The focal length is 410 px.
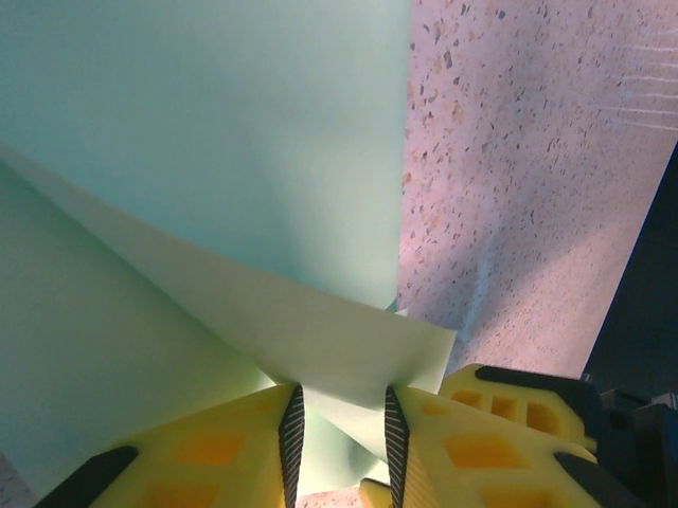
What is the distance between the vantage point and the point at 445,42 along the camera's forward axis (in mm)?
105

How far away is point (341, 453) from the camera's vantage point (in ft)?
0.46

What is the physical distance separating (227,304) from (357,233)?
0.04m

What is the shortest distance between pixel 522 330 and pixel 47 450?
252 mm

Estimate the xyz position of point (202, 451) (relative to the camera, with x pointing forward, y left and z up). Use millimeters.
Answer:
(66, 22, -32)

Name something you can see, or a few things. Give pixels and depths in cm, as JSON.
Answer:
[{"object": "thin pale mint-green paper sheet", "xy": [213, 139], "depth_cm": 7.0}]

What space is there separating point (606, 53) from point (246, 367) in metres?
0.22

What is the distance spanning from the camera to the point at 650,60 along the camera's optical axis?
0.839ft

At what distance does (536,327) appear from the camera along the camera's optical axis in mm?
281

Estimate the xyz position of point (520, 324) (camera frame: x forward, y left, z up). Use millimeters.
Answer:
(249, -110, -43)

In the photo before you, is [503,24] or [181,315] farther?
[503,24]

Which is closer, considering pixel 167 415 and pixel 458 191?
pixel 167 415

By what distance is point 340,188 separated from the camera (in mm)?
96

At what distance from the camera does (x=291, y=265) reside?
93 mm

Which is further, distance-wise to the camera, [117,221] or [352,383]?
[352,383]

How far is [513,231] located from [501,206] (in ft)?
0.08

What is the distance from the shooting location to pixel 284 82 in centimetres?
7.6

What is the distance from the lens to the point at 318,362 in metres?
0.09
